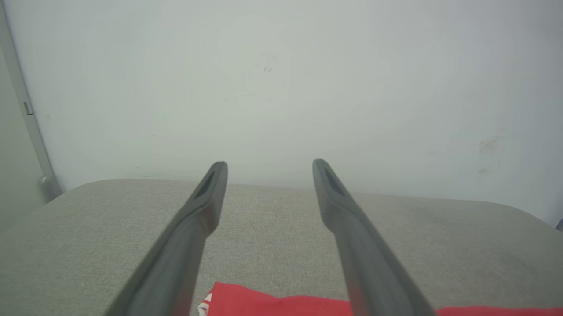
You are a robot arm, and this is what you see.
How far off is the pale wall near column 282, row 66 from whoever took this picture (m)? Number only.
0.571
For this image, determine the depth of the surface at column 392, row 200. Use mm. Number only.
491
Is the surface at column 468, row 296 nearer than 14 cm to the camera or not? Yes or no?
no
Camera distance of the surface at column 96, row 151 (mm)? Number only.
642
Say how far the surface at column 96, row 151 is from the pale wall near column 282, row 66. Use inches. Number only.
24.1
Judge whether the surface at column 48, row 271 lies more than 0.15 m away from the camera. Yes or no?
yes
